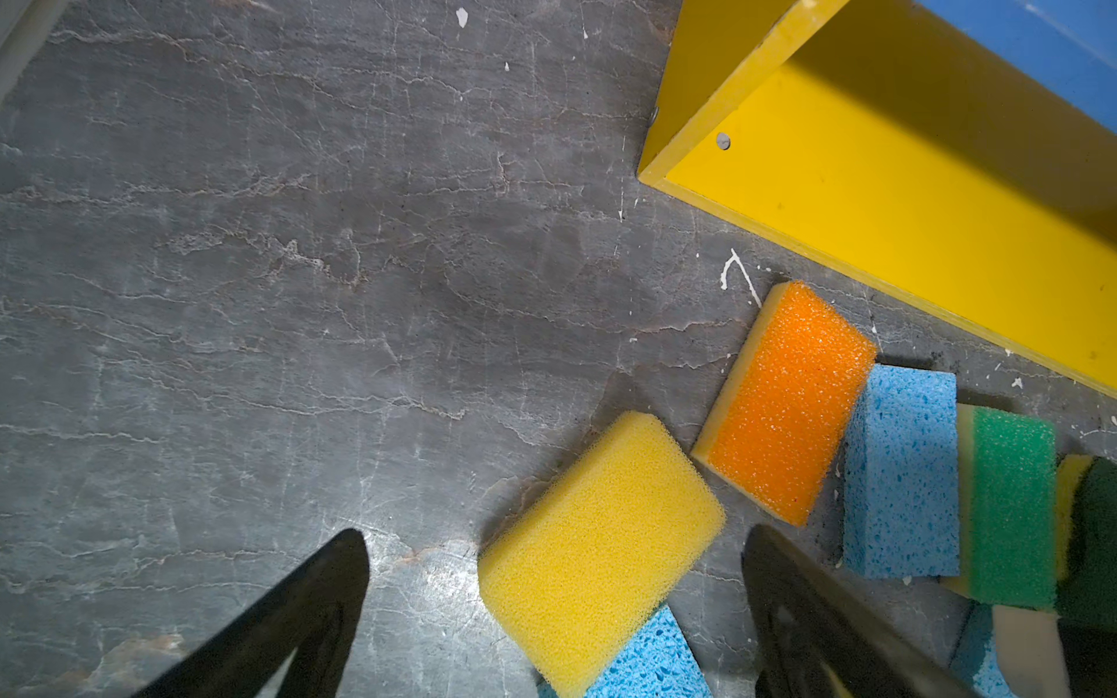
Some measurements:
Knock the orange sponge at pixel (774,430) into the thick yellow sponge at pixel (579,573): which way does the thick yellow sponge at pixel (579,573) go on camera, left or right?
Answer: Left
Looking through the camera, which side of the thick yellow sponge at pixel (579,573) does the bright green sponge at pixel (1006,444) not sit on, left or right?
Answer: Left
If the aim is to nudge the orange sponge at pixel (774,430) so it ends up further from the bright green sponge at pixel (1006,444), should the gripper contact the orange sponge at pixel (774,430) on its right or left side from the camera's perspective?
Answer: Right
